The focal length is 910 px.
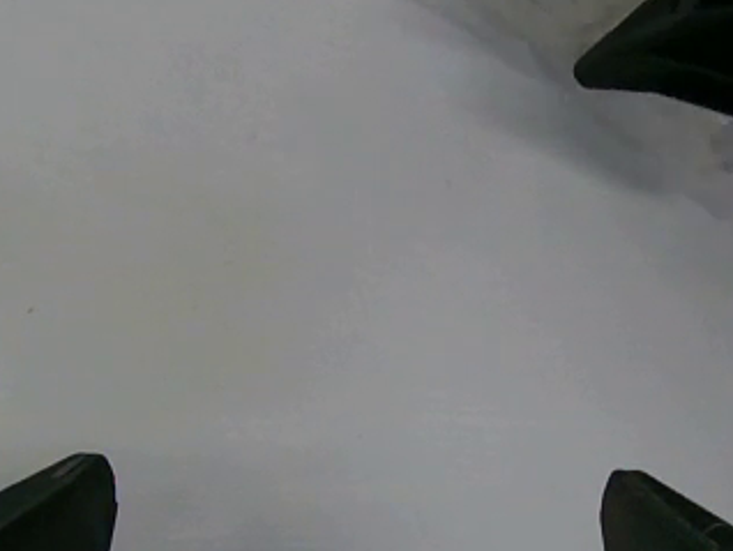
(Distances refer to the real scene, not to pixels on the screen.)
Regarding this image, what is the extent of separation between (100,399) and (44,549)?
0.456 feet

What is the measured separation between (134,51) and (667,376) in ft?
0.81

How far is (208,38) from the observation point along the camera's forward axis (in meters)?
0.29

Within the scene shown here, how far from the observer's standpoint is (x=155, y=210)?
274 millimetres

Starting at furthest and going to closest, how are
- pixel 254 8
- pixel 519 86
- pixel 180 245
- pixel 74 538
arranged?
pixel 519 86
pixel 254 8
pixel 180 245
pixel 74 538

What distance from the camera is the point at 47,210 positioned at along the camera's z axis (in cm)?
25.7

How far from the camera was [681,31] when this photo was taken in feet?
0.99

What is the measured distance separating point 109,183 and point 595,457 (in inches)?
8.29

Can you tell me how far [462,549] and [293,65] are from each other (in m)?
0.17

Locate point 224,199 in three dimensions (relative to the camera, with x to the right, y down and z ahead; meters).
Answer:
(-0.044, -0.023, 0.287)

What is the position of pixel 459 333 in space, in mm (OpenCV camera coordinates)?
(34, 21, 327)

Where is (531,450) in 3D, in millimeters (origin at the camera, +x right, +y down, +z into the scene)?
(62, 66, 336)

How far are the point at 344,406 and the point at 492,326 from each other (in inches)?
2.78

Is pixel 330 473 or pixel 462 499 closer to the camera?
pixel 330 473

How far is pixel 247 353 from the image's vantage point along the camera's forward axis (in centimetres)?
28.1

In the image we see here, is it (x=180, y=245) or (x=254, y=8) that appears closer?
(x=180, y=245)

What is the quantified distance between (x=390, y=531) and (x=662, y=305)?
0.17 m

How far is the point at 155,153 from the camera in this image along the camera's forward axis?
10.90 inches

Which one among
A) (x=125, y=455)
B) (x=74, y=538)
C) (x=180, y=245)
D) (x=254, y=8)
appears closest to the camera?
(x=74, y=538)

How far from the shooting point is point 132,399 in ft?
0.85

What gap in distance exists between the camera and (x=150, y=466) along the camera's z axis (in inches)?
10.21

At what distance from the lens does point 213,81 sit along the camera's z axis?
11.47 inches

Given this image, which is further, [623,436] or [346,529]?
[623,436]
